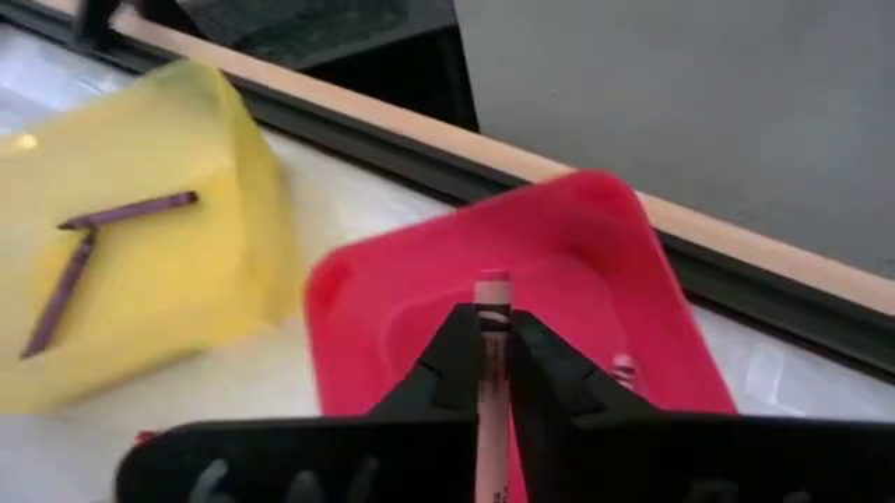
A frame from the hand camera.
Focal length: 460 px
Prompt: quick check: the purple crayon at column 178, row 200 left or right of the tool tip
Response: left

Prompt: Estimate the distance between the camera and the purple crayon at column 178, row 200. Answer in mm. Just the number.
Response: 265

